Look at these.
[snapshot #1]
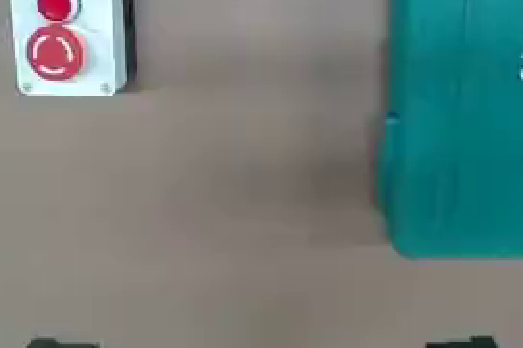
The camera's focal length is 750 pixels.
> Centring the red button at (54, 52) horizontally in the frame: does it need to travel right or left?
Right
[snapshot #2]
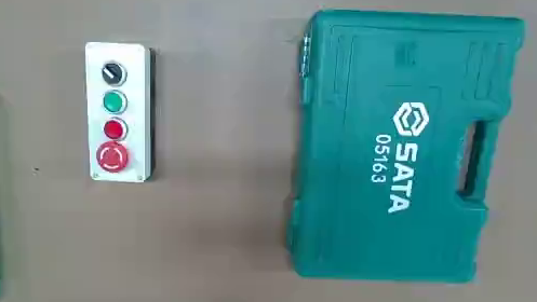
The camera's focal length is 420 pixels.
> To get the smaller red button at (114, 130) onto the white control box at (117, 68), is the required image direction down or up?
Up
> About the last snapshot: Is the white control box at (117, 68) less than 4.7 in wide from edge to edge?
Yes
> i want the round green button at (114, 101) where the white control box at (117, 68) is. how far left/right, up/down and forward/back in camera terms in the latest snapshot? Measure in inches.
Right by 0.2 in, up by 1.4 in and back by 0.4 in
